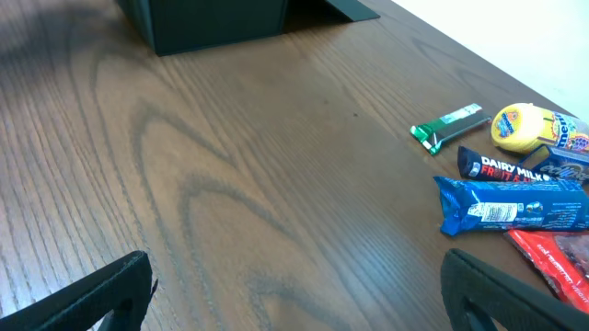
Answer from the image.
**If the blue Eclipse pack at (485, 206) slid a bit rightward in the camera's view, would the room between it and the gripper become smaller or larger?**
larger

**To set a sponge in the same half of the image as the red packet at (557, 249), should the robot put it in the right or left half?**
right

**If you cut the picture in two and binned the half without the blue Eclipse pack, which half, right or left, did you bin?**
left

